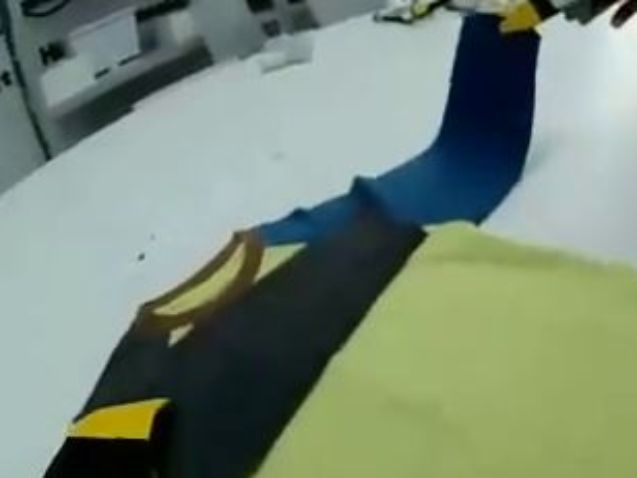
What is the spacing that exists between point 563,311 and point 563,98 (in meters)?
0.440

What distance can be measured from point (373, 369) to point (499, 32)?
349 mm

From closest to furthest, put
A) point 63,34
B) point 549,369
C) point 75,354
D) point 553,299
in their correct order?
point 549,369, point 553,299, point 75,354, point 63,34

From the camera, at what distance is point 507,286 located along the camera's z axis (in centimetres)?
30.9

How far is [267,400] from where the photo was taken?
0.277 meters

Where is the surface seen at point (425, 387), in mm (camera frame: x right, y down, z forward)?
(64, 95, 262)

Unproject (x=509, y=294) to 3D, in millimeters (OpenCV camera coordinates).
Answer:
(140, 43, 303)

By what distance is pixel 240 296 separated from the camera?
364 millimetres

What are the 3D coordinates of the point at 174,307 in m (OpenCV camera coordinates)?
(-0.129, 0.060, 0.374)

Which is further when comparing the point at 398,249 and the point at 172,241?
the point at 172,241

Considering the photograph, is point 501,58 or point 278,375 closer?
point 278,375

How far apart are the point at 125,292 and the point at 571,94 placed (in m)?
0.664

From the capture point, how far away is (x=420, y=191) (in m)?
0.432

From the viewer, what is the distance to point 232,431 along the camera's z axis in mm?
261

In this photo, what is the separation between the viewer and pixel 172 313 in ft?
1.206

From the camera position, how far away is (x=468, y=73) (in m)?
0.430

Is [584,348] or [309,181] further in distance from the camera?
[309,181]

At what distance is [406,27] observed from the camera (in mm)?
1119

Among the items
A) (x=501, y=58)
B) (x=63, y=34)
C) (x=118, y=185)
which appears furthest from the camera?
(x=63, y=34)

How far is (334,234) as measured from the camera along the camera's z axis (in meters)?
0.403

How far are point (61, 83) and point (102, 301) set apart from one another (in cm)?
174.3

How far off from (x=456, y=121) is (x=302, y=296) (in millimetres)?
269

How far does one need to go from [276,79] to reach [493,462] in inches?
33.42
